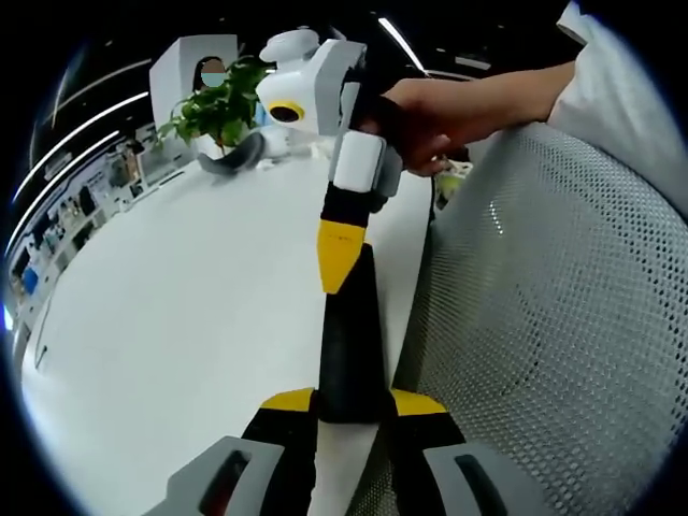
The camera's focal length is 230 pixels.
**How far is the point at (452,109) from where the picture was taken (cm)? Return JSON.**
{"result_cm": 11.6}

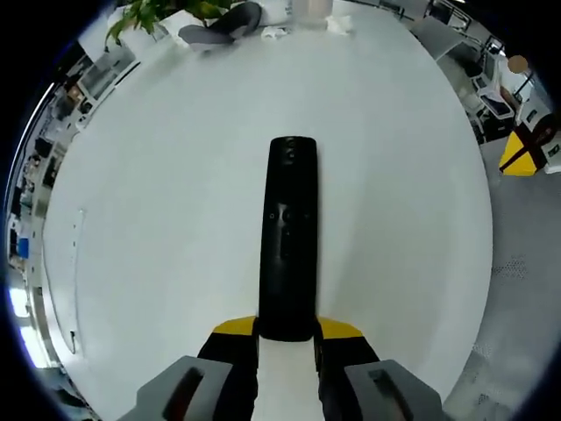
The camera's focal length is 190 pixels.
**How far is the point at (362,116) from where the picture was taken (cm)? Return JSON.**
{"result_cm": 15.3}

